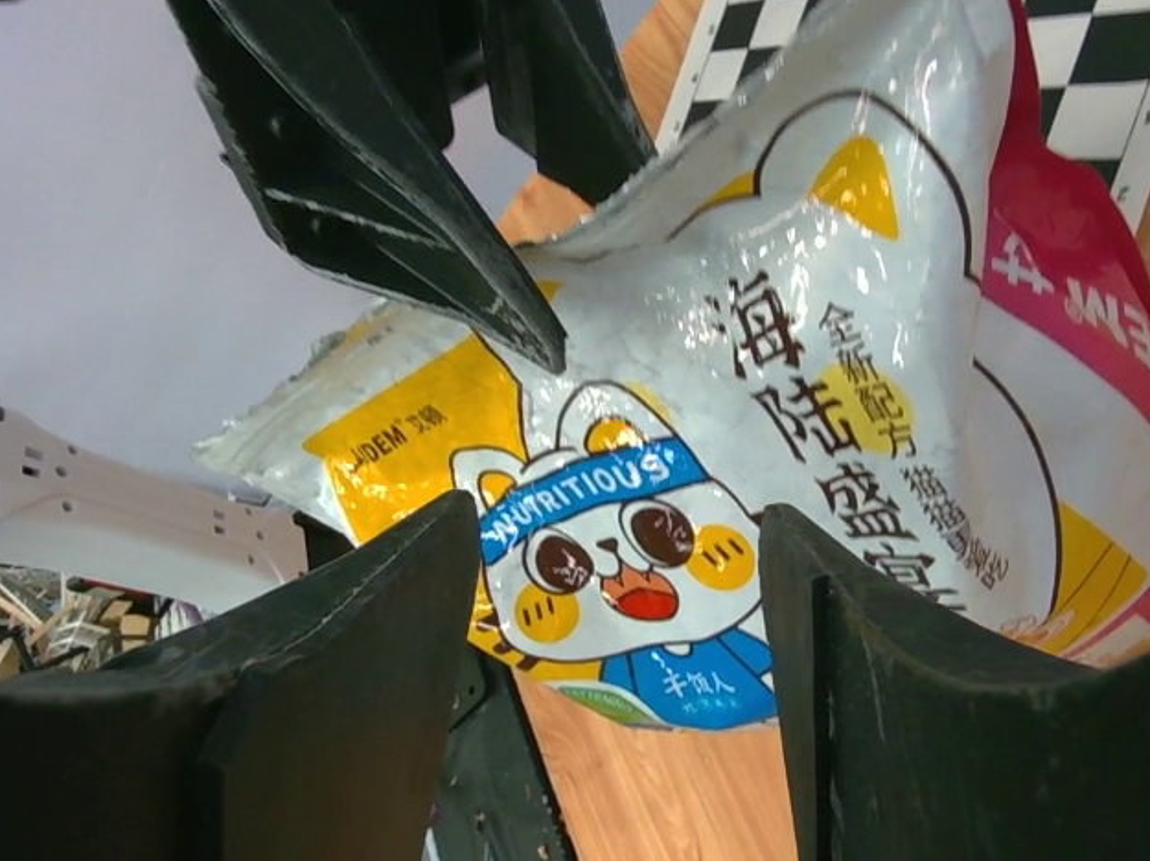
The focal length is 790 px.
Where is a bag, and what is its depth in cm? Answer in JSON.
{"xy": [852, 298], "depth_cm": 17.0}
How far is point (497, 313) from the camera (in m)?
0.180
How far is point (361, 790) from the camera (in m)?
0.088
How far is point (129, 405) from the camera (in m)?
0.748
